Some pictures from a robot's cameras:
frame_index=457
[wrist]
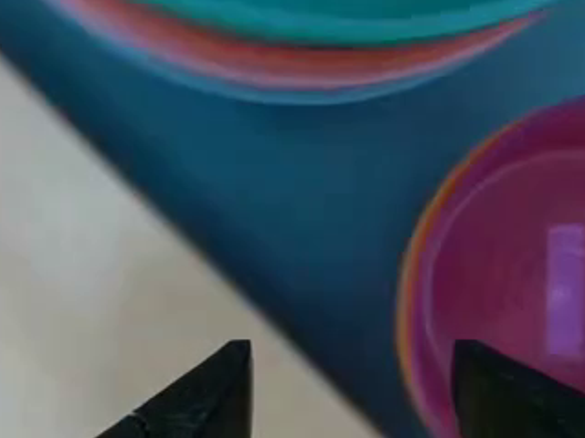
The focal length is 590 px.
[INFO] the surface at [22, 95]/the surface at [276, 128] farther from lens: the surface at [276, 128]
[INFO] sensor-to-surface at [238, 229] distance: 7.8 in
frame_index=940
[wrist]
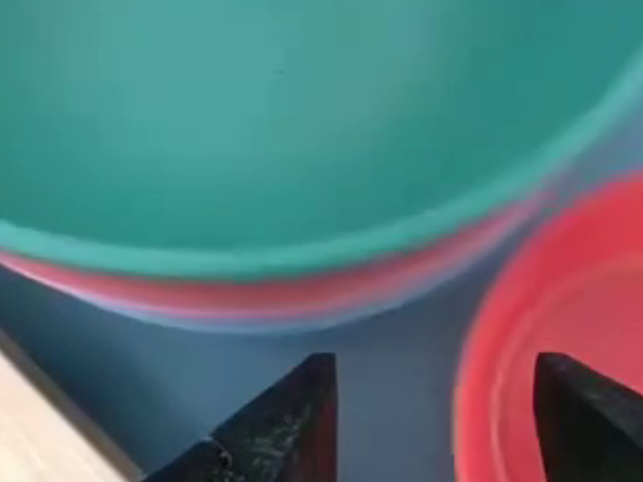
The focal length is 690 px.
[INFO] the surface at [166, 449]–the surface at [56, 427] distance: 1.8 in
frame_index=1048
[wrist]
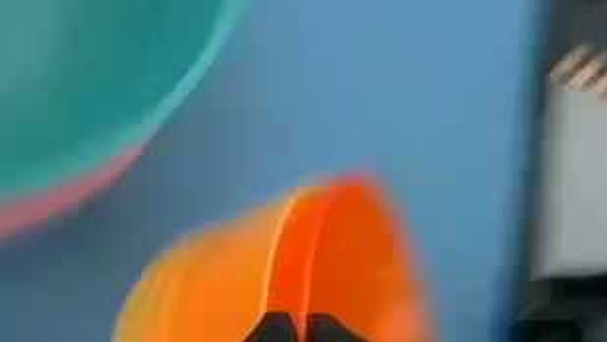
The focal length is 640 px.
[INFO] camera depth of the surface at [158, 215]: 9.6 in
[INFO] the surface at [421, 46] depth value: 12.8 in
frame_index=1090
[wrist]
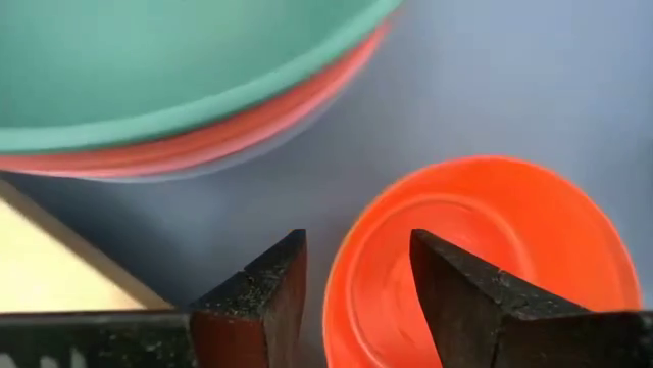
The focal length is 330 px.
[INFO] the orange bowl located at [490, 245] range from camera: 5.3 in
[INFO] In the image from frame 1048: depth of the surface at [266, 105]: 11.0 in
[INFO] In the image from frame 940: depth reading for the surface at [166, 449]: 7.6 in
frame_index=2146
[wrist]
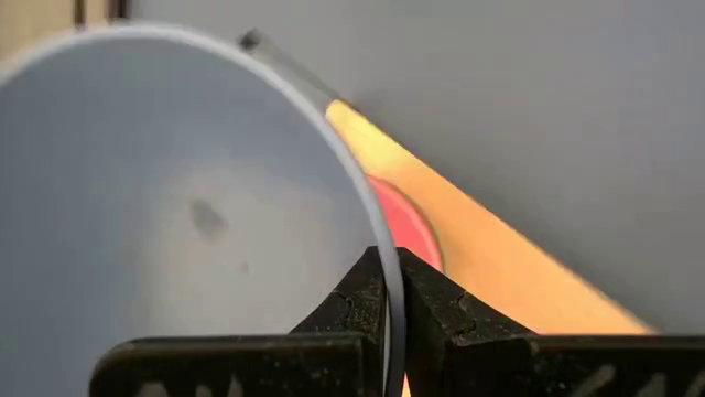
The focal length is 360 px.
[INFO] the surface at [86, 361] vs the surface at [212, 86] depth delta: 1.1 in
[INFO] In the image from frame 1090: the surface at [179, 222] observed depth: 6.3 in
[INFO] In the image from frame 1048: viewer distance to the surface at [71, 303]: 8.7 in
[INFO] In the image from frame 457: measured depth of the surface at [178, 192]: 7.8 in
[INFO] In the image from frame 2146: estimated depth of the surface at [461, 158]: 13.9 in
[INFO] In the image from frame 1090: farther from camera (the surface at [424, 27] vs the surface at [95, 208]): the surface at [424, 27]
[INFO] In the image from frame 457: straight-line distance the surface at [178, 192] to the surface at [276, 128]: 1.5 in
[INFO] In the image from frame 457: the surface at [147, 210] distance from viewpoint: 6.1 in
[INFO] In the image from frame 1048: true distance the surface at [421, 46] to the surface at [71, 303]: 8.1 in
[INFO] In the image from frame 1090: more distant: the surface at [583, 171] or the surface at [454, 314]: the surface at [583, 171]
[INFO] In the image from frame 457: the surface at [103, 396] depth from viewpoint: 6.1 in
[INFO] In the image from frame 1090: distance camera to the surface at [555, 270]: 5.0 in
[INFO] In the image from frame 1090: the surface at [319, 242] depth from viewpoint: 6.5 in
